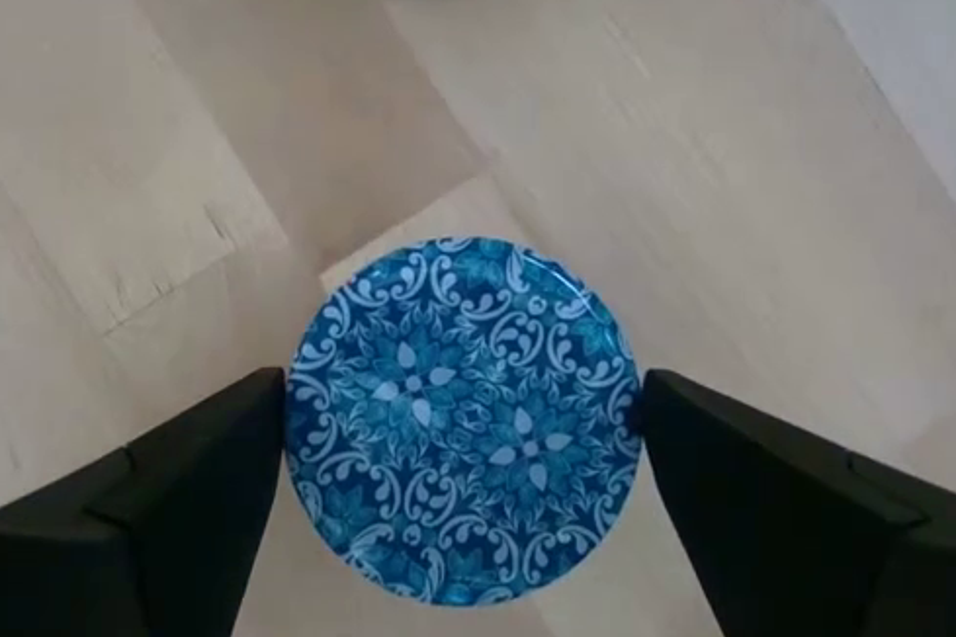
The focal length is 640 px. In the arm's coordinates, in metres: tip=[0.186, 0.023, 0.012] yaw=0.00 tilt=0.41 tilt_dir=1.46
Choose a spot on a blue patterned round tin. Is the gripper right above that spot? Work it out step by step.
Blue patterned round tin: pixel (464, 411)
Where the gripper would land: (472, 396)
Error right in the picture ≈ -0.002 m
Error up in the picture ≈ -0.002 m
Picture right, in the arm's axes = (cos(yaw), sin(yaw)) = (cos(0.00), sin(0.00)) = (1.000, 0.000)
Picture up, in the arm's axes = (-sin(yaw), cos(yaw)) = (0.000, 1.000)
Move = error right × picture right + error up × picture up = -0.002 × (1.000, 0.000) + (-0.002) × (0.000, 1.000) = (-0.002, -0.002) m
New position = tip + move = (0.186, 0.023) + (-0.002, -0.002) = (0.184, 0.021) m
Distance to move = √((-0.002)² + (-0.002)²) = 0.003 m
Lined up (within 0.02 m)? 0.003 < 0.02, so yes
